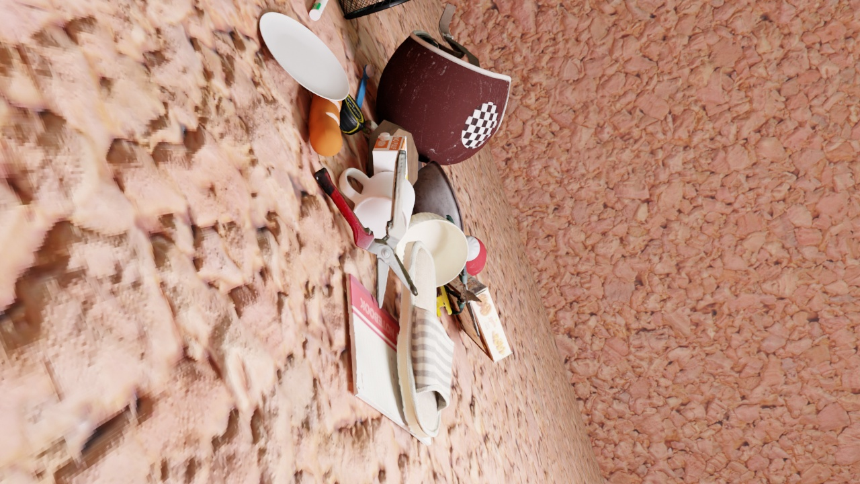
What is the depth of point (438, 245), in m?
0.901
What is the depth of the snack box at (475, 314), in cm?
111.3
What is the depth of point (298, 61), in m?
0.753
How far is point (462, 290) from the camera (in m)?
1.016
